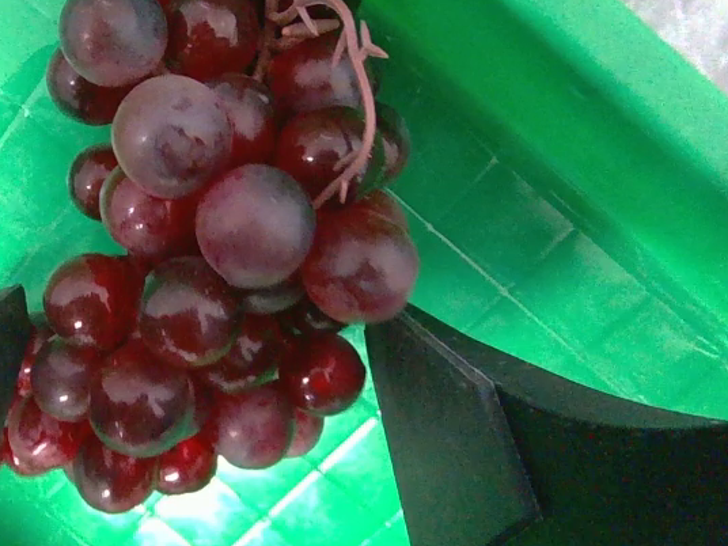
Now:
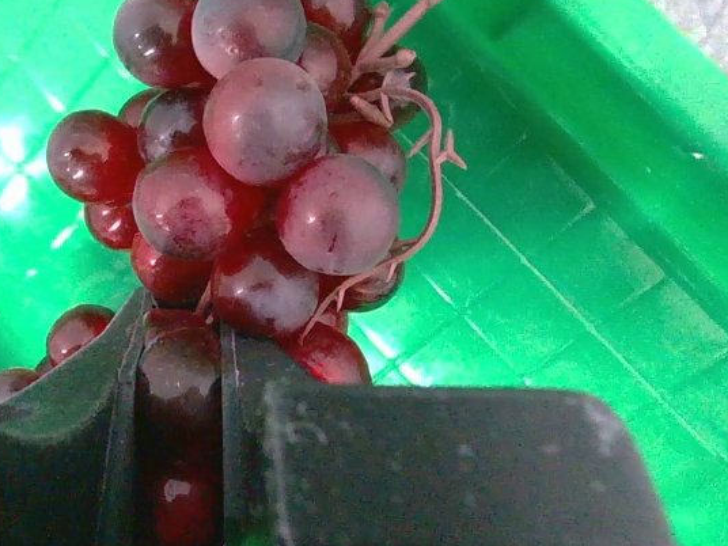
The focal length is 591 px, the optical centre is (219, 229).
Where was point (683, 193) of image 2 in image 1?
[586, 139]
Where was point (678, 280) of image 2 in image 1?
[586, 231]
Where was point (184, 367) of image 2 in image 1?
moved
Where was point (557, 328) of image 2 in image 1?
[471, 295]
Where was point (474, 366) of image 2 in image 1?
hidden
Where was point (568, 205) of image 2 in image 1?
[470, 163]
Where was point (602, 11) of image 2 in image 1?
out of view
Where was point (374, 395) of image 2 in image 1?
on the gripper
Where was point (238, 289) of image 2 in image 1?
moved
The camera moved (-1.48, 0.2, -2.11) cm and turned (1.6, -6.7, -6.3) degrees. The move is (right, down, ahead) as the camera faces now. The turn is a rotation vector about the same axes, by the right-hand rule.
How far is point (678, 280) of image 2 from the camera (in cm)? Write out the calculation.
Same point in image 1: (586, 231)
Lens distortion: small
With the camera's turn undone = (586, 231) rotated by (-1.6, 6.7, 6.3) degrees = (687, 296)
Shift in y = 296 − 280 = 16 px
Pixels from centre = 296 − 229 = 67 px
Depth = (focal length × move down − pixels from centre × move ahead) / shift = (591 × 0.2 − 67 × (-2.11)) / 16 = (118.2 − (-141.37)) / 16 = 259.57 / 16 = 16.2 cm
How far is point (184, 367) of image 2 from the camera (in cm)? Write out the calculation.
Same point in image 1: it moved, so can't triangulate
Depth ≈ 9.2 cm
